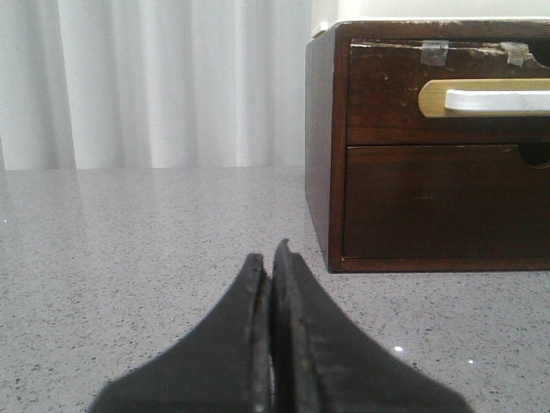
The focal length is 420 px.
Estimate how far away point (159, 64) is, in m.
0.744
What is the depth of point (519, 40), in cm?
32.5
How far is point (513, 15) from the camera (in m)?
0.325
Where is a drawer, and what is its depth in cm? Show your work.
Position in the image: (467, 201)
Opposite edges: (446, 145), (446, 257)
Size in pixels = 257 - 145 = 112 px
Real size ≈ 9.9 cm
Distance = focal length · real size / size in pixels = 420 · 9.9 / 112 = 37.1 cm
